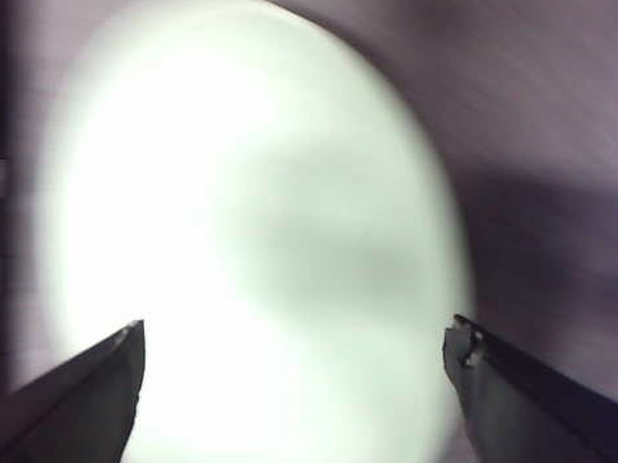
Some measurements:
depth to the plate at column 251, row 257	23.5 centimeters
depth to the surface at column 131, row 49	25.0 centimeters
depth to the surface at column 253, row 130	22.1 centimeters
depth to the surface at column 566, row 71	16.0 centimeters
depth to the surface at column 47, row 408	9.1 centimeters
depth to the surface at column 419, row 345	19.1 centimeters
